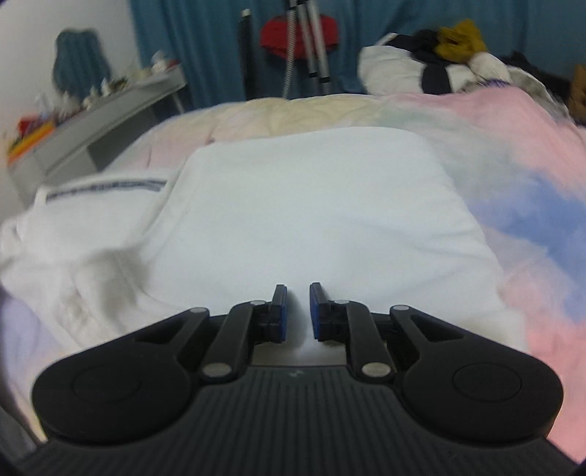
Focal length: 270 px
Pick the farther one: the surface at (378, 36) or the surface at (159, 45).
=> The surface at (159, 45) is the farther one.
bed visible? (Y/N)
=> Y
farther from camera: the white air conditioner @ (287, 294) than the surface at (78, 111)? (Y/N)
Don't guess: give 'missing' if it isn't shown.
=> missing
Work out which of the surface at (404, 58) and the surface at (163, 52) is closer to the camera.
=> The surface at (404, 58) is nearer.
